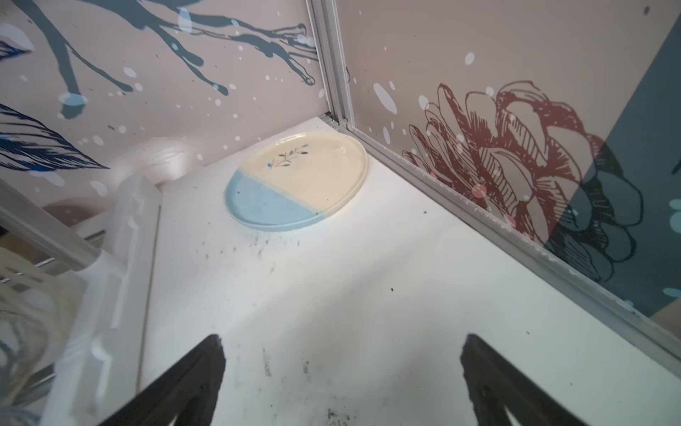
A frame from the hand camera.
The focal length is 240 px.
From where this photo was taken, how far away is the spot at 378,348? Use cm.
The estimated depth of the spot at 378,348 from the camera is 18.2 centimeters.
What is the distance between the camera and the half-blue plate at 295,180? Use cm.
The half-blue plate at 295,180 lies at roughly 33.9 centimeters from the camera.
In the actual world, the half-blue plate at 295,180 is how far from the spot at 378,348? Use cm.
The real-world distance between the half-blue plate at 295,180 and the spot at 378,348 is approximately 22.9 centimeters.
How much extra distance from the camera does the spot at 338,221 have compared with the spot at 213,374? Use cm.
The distance from the camera to the spot at 338,221 minus the distance to the spot at 213,374 comes out to 19.1 centimeters.
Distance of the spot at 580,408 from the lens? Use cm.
From the look of it, the spot at 580,408 is 14.0 centimeters from the camera.
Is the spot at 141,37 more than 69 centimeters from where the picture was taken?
nope
